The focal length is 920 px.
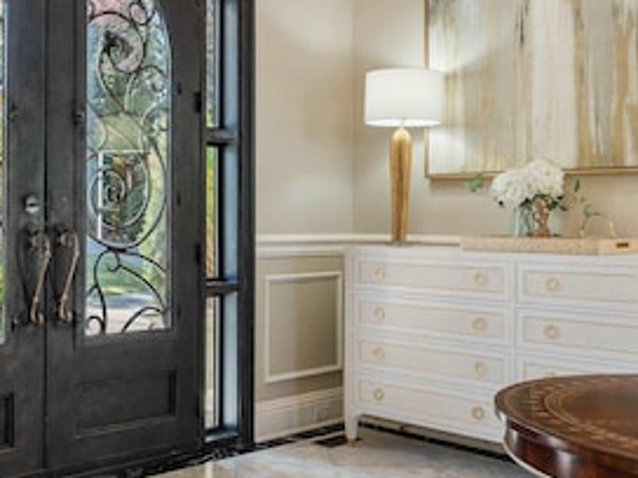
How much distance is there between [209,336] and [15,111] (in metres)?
1.45

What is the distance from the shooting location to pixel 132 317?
3788 mm

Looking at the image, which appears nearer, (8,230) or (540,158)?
(8,230)

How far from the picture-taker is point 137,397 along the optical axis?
3812mm

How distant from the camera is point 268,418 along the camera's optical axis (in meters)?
4.39

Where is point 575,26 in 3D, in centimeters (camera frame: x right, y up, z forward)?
(104, 88, 406)

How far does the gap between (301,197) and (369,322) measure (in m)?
0.72

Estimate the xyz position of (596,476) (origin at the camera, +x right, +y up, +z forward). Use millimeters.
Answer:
(435, -381, 1586)

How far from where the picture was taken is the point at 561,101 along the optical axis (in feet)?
13.4

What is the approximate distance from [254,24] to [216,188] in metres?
0.78

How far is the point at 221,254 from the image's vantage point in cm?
424

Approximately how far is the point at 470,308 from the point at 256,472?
1102 millimetres

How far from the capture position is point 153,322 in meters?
3.88

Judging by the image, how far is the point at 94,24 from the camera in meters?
3.61

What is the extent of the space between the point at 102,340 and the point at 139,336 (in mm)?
196

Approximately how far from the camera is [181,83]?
3954 mm

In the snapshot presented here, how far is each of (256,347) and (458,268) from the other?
1023 millimetres

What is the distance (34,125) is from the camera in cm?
336

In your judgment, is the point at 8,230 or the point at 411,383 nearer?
the point at 8,230

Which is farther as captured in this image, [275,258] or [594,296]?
[275,258]

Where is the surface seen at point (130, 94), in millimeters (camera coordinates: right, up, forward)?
(-781, 599, 3750)
